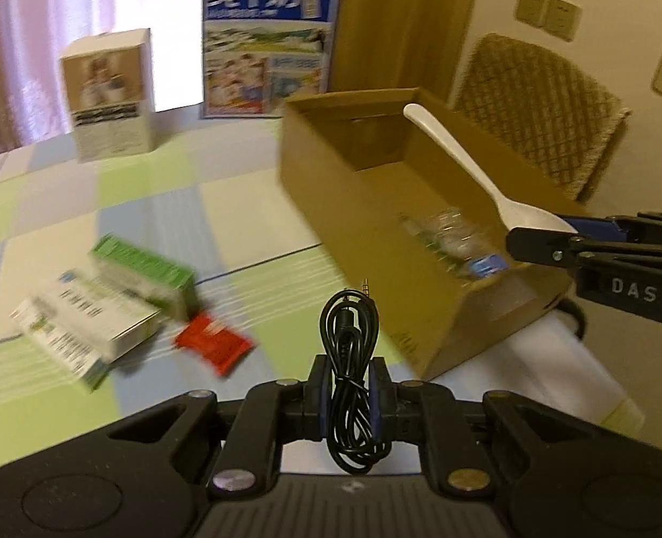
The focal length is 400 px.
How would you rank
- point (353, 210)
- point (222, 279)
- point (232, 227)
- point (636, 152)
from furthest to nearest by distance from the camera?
point (636, 152) → point (232, 227) → point (222, 279) → point (353, 210)

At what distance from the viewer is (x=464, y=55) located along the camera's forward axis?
36.64 inches

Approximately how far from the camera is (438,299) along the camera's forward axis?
28.4 cm

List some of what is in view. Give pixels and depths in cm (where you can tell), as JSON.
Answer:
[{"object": "spoon", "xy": [467, 168]}, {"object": "blue milk carton case", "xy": [268, 42], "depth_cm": 57.4}, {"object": "cardboard box", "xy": [359, 211], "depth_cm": 35.1}, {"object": "red packet", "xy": [215, 345], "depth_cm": 33.9}, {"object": "white product box", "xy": [110, 93], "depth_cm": 47.9}, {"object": "coiled black audio cable", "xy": [350, 350]}]

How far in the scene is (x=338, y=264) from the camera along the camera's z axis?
0.431 meters

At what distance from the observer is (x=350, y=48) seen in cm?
78.9

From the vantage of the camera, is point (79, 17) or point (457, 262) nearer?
point (457, 262)

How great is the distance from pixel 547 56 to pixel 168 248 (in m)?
0.822

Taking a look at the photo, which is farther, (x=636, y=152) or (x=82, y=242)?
(x=636, y=152)

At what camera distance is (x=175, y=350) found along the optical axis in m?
0.348

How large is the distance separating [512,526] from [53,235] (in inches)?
21.58

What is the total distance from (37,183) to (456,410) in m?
0.659

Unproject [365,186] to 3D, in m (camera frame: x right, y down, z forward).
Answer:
(0.028, -0.069, 0.329)

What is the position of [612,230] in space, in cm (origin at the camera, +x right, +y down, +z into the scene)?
(17.8, -2.5, 20.8)

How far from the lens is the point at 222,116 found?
0.663 m

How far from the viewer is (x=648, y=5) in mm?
461

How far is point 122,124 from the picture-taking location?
1.716 ft

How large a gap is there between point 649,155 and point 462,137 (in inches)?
19.27
